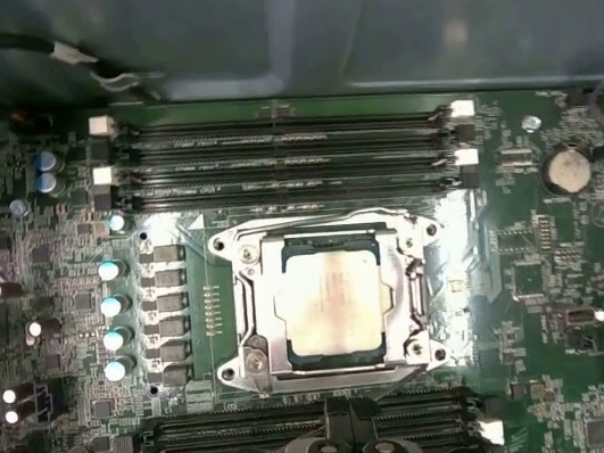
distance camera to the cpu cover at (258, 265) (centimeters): 19.4
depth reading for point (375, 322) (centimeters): 19.0
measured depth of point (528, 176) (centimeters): 20.6
